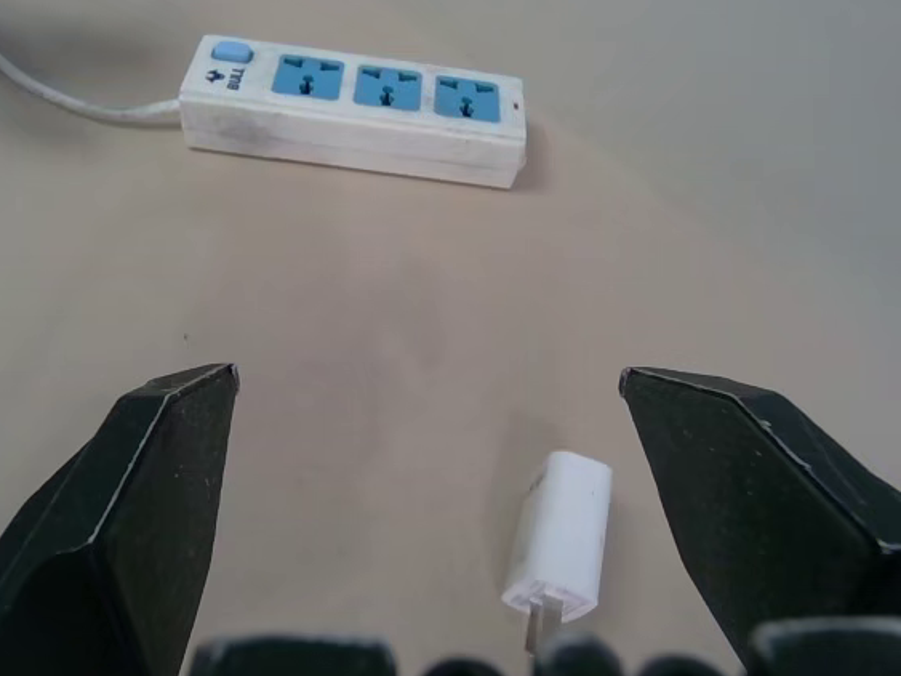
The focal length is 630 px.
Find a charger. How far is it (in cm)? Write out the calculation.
Location: (562, 539)
Edge pixels: (514, 545), (600, 565)
Size in pixels = sqrt((600 - 514)^2 + (565 - 545)^2) = 88 px
Actual size: about 2.7 cm
Depth = focal length * actual size / size in pixels = 630 * 2.7 / 88 = 19.3 cm
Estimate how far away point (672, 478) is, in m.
0.09
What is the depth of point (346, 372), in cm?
25.9
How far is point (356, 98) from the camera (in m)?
0.30
